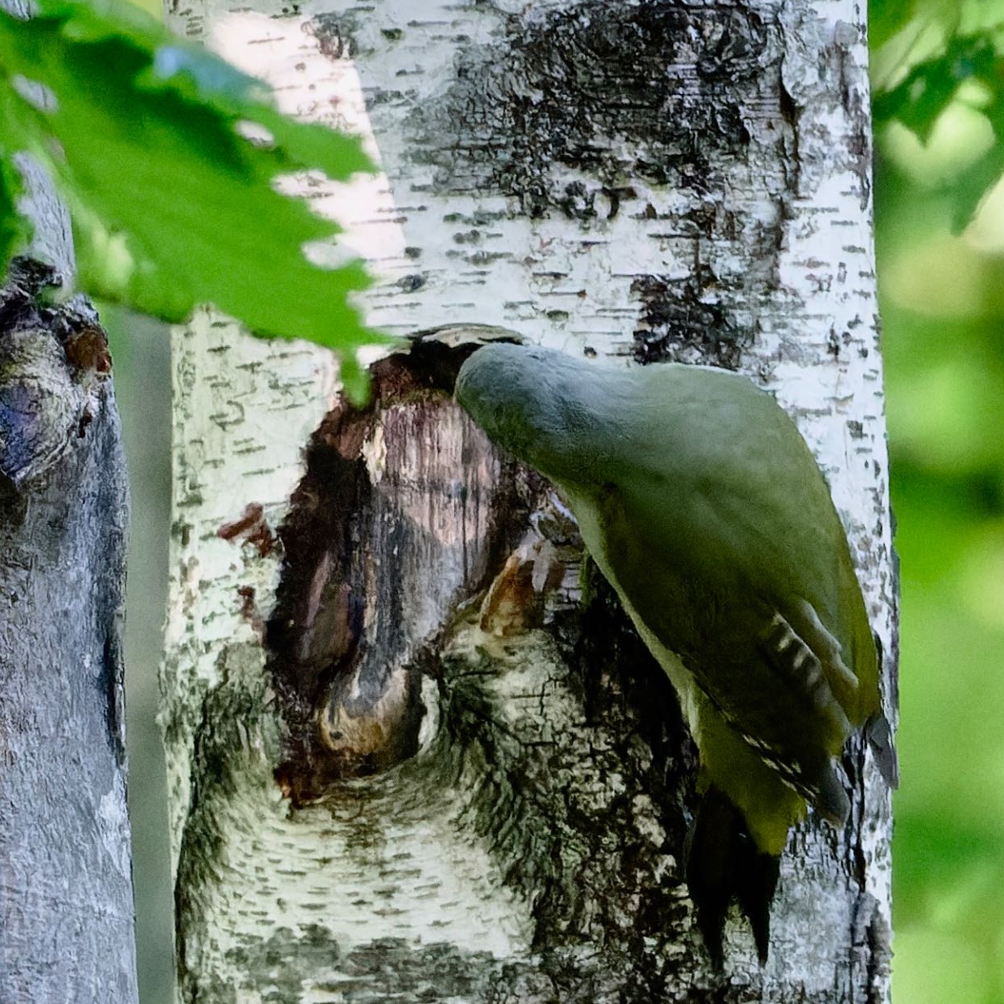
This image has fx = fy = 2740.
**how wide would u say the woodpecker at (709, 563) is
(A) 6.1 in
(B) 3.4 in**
B

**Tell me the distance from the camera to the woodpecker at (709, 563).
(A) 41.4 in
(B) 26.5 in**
A

